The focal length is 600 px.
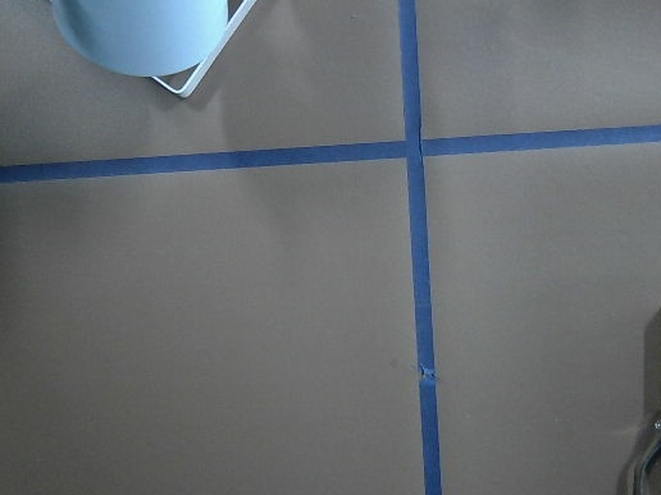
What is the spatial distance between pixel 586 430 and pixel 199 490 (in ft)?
0.766

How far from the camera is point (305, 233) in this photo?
35.1 centimetres

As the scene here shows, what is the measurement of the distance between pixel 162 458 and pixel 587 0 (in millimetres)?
368

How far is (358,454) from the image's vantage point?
35.8 cm

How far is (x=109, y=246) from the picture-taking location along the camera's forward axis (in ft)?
1.152

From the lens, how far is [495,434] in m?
0.357

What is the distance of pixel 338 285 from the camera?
35.3cm

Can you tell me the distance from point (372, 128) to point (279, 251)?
3.55 inches

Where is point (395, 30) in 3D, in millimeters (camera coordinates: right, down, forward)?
(38, -127, 346)

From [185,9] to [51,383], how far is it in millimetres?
240

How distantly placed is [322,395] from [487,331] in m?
0.105

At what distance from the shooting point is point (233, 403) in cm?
35.6

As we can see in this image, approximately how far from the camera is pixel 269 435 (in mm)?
357

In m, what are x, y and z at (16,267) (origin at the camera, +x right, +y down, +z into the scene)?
(-0.188, 0.012, 0.352)

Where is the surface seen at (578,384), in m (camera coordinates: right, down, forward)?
(0.146, 0.081, 0.356)

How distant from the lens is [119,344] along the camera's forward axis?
354 millimetres

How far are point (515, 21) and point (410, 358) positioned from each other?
0.207m

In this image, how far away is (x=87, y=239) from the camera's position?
13.82 inches
